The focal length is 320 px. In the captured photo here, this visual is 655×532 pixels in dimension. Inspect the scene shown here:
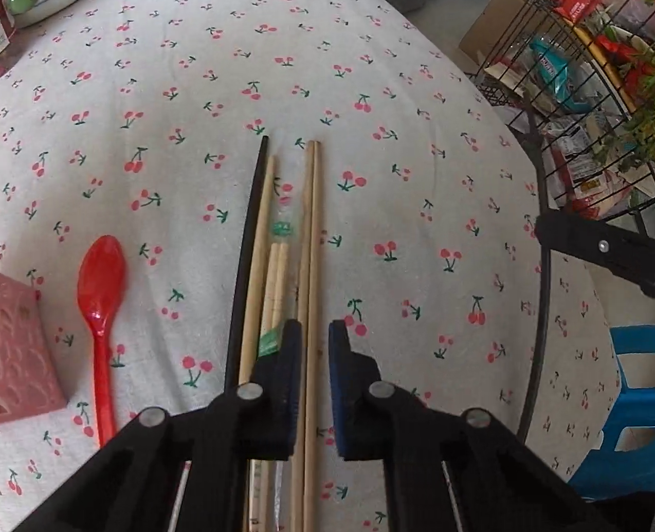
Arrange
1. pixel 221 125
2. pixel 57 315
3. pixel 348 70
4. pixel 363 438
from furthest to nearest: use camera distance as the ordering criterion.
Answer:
pixel 348 70 > pixel 221 125 > pixel 57 315 > pixel 363 438

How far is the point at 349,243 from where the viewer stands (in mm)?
165

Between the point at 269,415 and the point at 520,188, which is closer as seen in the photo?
the point at 269,415

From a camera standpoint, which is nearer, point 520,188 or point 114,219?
point 114,219

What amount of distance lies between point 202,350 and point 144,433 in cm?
7.5

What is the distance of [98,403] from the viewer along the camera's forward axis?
11.1cm

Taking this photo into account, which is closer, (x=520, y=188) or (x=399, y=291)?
(x=399, y=291)

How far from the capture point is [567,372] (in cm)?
17.6

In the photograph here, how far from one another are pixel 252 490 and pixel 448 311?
0.139m

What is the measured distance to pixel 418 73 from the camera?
220mm

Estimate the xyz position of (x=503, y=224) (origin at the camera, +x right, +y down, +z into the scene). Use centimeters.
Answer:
(12.2, -2.7, 19.5)

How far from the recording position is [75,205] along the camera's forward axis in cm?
13.1

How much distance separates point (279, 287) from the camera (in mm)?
145

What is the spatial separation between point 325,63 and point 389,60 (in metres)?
0.060

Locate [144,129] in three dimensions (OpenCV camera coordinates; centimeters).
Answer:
(-10.8, -8.0, 15.2)

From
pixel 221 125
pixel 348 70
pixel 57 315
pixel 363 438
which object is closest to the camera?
pixel 363 438

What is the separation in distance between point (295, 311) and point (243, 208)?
0.058m

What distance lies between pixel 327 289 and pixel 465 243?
0.304 feet

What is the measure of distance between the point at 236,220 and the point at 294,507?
0.147 m

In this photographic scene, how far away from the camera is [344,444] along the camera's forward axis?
0.230 feet

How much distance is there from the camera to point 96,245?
0.128m

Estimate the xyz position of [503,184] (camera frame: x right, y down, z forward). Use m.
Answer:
(0.132, -0.059, 0.205)

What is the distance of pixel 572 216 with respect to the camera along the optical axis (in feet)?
0.365
